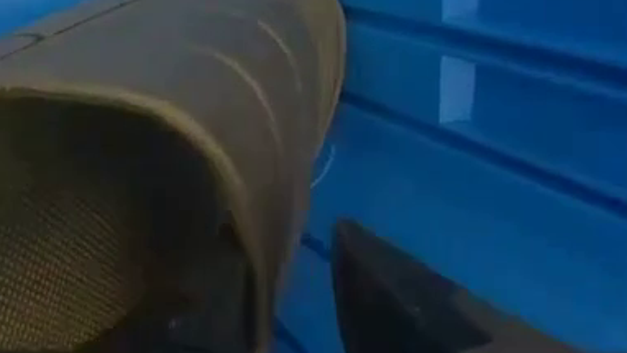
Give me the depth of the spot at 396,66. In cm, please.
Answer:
16 centimeters
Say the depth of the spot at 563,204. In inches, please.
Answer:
5 inches
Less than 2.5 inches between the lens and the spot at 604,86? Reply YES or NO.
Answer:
NO
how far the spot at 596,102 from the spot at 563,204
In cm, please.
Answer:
3 centimeters
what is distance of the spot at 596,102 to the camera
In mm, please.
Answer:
123 millimeters
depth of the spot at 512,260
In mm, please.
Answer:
150 millimeters
